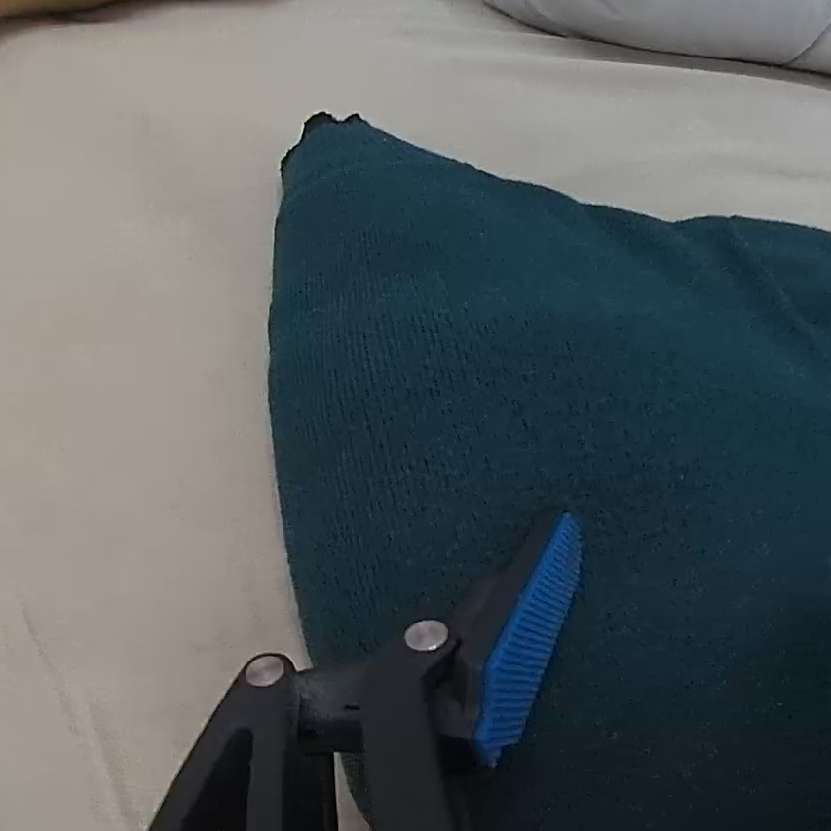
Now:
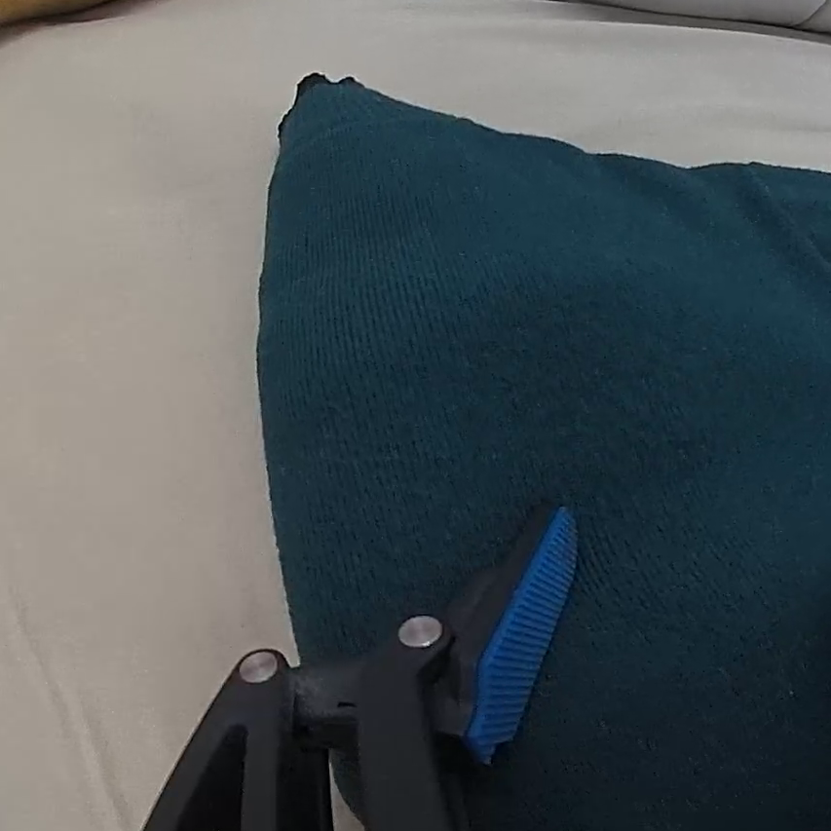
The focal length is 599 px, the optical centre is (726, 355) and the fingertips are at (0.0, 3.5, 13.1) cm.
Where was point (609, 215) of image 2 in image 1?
[601, 265]
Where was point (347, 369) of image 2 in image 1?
[364, 391]
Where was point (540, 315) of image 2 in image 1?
[547, 346]
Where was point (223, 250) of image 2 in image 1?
[230, 274]
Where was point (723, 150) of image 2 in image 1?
[707, 200]
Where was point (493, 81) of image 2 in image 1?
[491, 119]
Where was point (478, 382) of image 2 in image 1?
[489, 403]
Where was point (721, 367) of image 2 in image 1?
[711, 402]
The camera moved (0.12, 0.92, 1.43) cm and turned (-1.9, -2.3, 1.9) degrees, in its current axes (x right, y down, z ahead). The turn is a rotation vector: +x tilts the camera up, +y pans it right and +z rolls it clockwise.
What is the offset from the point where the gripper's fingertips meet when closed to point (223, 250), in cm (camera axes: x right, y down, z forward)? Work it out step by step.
Same point in image 1: (230, 274)
Lens distortion: too large to triangulate
Depth by eye ≈ 15.0 cm
Right of the camera ≈ -17.4 cm
Down from the camera ≈ -3.6 cm
From the fingertips = (right, down, depth) - fingertips = (-17.4, -3.6, 15.0) - (0.0, 3.5, 13.1) = (-17.4, -7.1, 1.9) cm
Between the fingers? no
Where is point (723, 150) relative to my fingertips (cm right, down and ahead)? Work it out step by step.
Same point in image 1: (707, 200)
Lens distortion: too large to triangulate
Depth by eye ≈ 28.9 cm
Right of the camera ≈ -0.2 cm
Down from the camera ≈ -10.3 cm
From the fingertips = (right, down, depth) - fingertips = (-0.2, -10.3, 28.9) - (0.0, 3.5, 13.1) = (-0.2, -13.8, 15.8) cm
Between the fingers? no
